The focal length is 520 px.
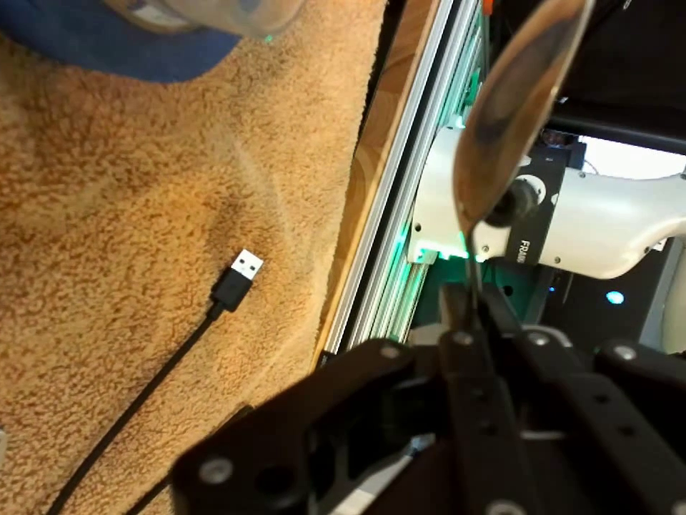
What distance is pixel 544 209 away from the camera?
534 millimetres

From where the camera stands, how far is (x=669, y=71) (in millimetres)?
922

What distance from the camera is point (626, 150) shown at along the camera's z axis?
78.6cm

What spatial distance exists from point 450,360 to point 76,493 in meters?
0.163

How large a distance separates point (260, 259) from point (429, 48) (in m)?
0.391

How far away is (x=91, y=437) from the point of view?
20.1 centimetres

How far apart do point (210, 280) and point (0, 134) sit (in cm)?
12.2

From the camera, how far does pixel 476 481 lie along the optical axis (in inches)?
2.86

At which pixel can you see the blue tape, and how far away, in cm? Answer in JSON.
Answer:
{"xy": [159, 56], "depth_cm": 14.6}

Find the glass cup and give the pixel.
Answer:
(231,13)

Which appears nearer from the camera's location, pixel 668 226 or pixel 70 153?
pixel 70 153

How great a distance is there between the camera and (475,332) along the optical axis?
0.130 m

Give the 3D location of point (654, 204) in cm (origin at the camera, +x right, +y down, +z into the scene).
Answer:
(31.4, -5.3, 51.4)

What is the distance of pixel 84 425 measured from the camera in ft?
0.639

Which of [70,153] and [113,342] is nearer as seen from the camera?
[70,153]

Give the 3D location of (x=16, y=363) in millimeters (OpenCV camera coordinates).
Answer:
(-96, 31, 159)

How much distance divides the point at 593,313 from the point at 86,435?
922 mm

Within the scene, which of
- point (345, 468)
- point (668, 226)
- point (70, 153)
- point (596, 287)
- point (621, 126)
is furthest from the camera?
point (596, 287)

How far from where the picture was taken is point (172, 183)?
19.7 cm
